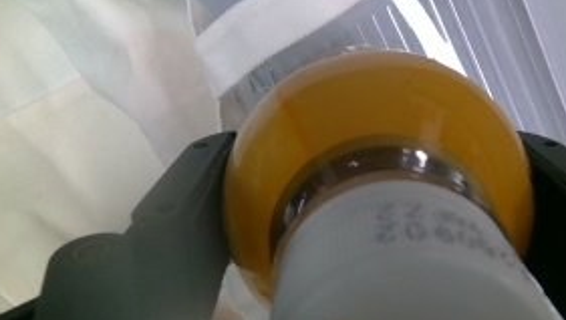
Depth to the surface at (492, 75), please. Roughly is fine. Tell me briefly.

0.24 m or so.

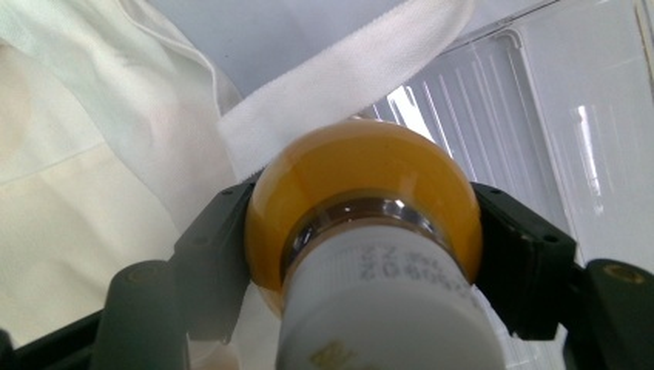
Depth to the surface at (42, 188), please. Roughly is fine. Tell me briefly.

0.22 m or so.

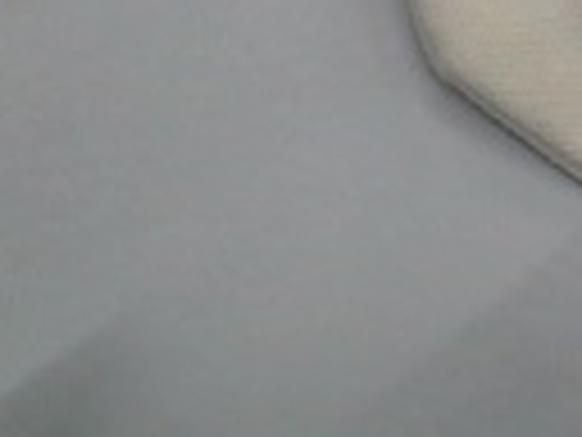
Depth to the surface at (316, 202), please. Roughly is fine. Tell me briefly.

0.11 m or so.

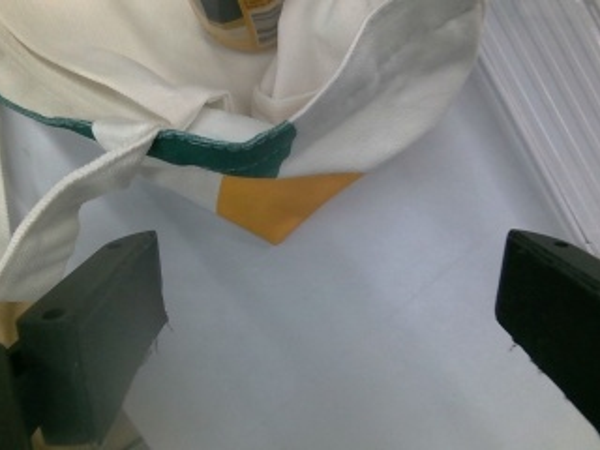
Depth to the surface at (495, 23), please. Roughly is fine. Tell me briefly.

0.21 m or so.

